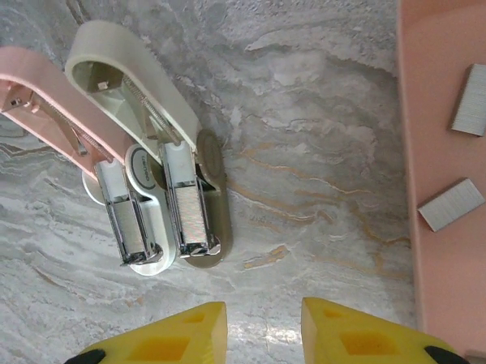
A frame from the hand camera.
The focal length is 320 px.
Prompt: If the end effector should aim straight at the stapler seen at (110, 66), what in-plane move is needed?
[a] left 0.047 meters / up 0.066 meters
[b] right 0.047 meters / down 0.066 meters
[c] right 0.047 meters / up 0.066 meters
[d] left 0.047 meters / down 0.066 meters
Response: a

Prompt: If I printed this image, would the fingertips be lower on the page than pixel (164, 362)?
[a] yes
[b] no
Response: b

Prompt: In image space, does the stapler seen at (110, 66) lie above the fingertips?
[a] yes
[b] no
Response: a

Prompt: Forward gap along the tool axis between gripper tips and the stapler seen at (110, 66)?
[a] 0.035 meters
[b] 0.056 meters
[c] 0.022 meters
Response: a

